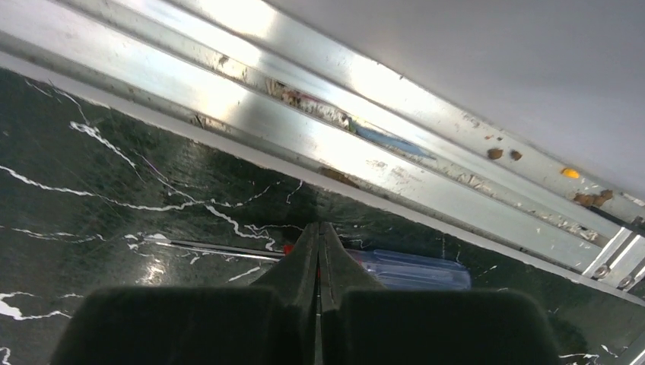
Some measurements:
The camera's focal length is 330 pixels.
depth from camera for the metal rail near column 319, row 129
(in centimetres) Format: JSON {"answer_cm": 16.0}
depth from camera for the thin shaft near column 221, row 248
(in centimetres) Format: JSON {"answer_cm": 16.3}
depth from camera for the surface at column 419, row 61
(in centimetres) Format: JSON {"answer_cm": 15.8}
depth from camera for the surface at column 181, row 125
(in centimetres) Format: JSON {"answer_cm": 14.1}
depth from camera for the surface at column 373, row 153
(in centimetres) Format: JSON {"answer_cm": 17.0}
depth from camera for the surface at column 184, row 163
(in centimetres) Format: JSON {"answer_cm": 14.4}
